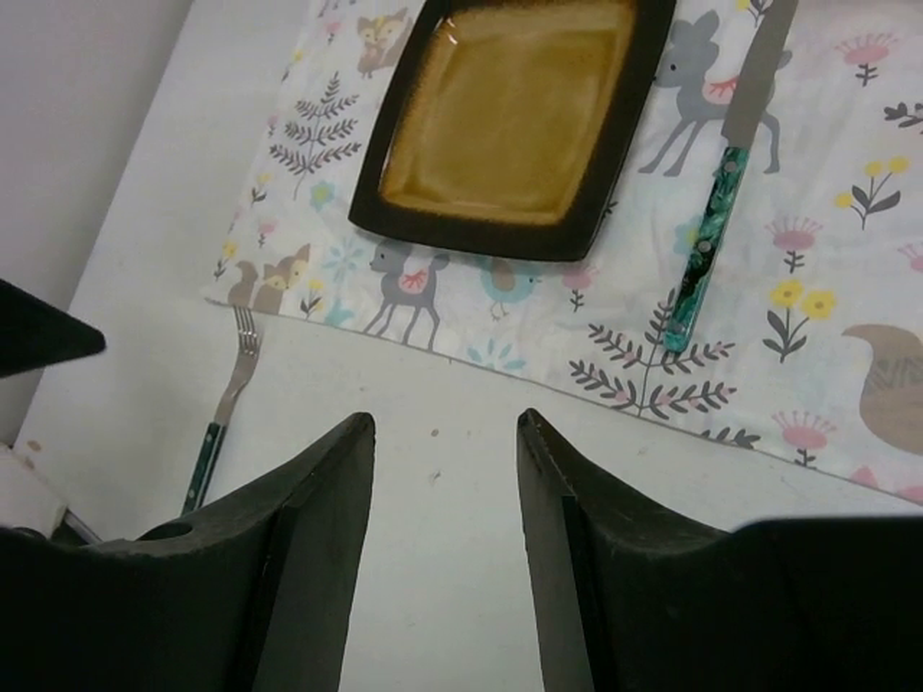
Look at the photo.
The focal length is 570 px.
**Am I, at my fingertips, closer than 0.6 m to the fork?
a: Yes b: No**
a

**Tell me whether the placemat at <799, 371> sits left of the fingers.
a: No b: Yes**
a

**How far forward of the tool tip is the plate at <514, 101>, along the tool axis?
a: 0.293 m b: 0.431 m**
a

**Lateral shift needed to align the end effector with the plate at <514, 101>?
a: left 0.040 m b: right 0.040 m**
b

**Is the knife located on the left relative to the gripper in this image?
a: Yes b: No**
b

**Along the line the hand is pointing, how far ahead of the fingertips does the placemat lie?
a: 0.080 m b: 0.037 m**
a

